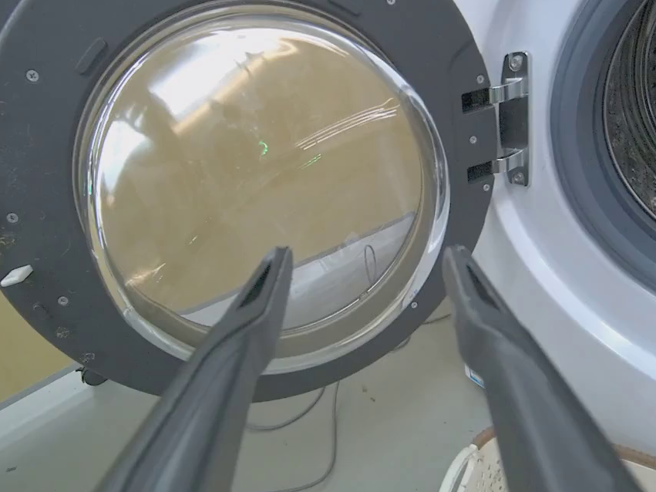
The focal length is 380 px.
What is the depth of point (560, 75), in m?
0.350
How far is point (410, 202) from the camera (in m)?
0.354
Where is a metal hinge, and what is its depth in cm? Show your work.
Position in the image: (508, 94)
Edge pixels: (509, 54), (509, 182)
Size in pixels = 182 − 54 = 128 px
True size ≈ 13.7 cm
Distance = focal length × true size / size in pixels = 380 × 13.7 / 128 = 40.7 cm
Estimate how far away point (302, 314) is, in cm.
36.6
